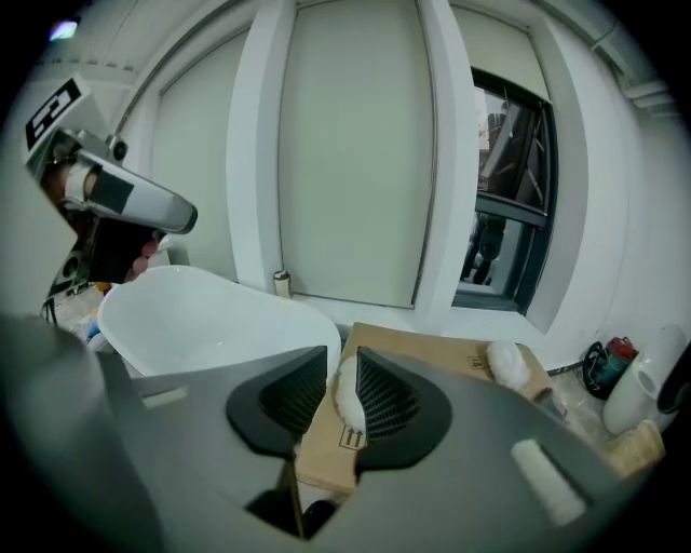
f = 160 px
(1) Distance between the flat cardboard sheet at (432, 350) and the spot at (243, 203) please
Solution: 1.029m
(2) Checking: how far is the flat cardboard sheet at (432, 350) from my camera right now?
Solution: 0.476m
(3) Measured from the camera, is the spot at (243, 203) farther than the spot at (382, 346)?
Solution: yes
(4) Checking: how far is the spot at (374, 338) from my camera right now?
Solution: 0.533m
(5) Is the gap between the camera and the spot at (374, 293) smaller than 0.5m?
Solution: no
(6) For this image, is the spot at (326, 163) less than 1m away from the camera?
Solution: yes
